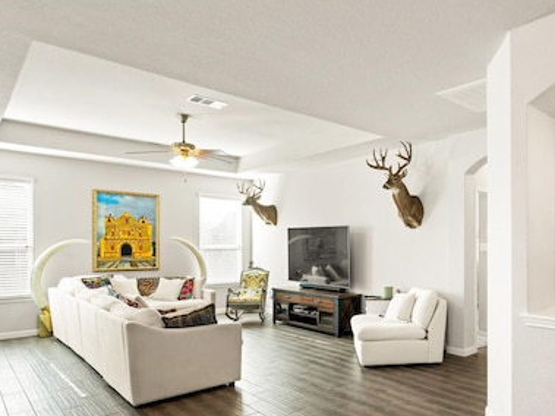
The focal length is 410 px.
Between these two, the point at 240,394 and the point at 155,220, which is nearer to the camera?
the point at 240,394

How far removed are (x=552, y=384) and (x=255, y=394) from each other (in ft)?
8.45

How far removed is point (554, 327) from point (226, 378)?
3.00 m

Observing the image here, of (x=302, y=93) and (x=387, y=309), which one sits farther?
(x=387, y=309)

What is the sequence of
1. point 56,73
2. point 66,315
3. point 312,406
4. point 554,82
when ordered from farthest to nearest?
point 66,315 → point 56,73 → point 312,406 → point 554,82

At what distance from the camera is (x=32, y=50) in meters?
3.93

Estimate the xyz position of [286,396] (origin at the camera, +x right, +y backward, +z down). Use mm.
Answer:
(93, -3733, 1743)

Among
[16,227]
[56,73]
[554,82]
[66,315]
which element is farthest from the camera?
[16,227]

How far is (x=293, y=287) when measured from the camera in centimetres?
759

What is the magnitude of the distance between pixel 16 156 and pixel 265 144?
143 inches

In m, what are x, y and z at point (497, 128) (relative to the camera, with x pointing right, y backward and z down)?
(1.61, -2.82, -0.59)

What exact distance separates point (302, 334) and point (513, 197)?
4432 millimetres

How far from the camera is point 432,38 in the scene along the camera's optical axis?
2725 millimetres

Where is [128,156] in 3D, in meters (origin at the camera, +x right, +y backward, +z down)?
(-2.29, -7.21, -0.79)

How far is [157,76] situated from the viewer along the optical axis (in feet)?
14.5

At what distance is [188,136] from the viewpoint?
672cm

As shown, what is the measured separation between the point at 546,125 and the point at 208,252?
697 cm

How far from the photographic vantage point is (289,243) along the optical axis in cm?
758

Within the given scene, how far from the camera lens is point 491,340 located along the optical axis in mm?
2896

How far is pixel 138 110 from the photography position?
5.54 m

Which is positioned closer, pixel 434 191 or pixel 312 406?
pixel 312 406

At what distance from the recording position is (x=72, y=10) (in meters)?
2.76

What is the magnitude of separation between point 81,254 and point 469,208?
6.10 metres
